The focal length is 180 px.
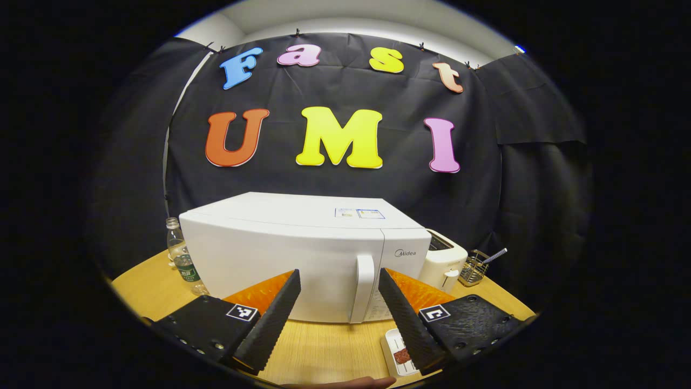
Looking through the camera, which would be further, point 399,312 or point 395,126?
point 395,126

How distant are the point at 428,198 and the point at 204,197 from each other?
96.9 centimetres

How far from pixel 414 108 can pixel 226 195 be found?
3.046ft

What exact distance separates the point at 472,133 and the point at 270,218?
3.123 ft

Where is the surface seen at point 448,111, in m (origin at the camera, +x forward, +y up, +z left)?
(0.636, 0.478, -0.518)

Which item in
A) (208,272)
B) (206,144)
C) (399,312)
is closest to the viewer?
(399,312)

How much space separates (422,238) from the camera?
0.203 meters

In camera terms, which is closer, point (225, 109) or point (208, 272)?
point (208, 272)

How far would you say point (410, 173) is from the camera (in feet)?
2.114

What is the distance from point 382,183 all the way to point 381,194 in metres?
0.048

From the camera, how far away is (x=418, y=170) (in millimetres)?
643

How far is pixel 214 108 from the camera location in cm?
54.2

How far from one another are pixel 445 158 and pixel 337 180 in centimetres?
48.3

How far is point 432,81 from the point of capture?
2.088 feet

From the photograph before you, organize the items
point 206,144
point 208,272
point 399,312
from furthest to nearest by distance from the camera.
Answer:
point 206,144, point 208,272, point 399,312

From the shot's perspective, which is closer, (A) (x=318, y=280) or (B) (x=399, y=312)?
(B) (x=399, y=312)

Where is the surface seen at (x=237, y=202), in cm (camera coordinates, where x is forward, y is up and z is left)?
(31.2, -1.4, 22.1)

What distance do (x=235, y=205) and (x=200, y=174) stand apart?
515 mm

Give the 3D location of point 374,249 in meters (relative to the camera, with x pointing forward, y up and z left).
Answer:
(0.200, -0.074, -0.038)

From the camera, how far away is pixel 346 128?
0.651 metres

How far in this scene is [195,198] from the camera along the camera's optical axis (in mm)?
567

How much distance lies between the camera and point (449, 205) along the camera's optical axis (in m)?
0.667

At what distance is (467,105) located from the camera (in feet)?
2.070
